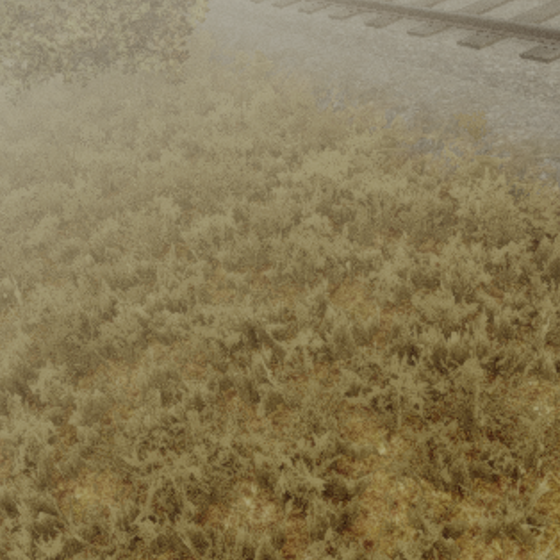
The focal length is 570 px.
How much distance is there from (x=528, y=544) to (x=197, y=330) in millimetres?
2558

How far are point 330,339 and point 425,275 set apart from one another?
3.57 ft

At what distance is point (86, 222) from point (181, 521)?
4749mm

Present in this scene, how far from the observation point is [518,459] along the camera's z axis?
407 centimetres

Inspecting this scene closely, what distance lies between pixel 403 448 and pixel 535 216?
8.04 feet

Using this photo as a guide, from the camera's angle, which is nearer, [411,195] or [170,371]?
[170,371]

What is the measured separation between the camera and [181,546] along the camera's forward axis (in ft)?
13.2

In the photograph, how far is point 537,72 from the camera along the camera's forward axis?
7.17 meters

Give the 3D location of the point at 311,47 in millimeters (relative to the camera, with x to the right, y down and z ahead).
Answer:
(513, -4053, 9650)

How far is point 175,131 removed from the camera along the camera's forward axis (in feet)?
29.4

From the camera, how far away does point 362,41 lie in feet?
30.1

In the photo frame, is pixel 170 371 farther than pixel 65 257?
No

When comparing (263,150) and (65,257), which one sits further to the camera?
(263,150)

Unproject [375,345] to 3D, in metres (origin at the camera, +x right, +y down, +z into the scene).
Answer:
(0.73, 0.49, 4.99)

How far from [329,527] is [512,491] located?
3.79 ft

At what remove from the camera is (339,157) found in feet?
21.6

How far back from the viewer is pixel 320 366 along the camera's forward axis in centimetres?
512

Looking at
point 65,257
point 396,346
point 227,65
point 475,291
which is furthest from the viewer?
point 227,65

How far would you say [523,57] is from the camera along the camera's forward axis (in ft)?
24.5

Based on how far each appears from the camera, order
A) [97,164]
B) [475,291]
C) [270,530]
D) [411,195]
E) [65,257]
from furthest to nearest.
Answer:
[97,164], [65,257], [411,195], [475,291], [270,530]

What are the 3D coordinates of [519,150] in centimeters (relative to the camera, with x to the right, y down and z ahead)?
(242, -139, 629)

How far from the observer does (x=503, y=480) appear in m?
4.24

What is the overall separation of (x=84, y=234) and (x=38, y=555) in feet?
12.7
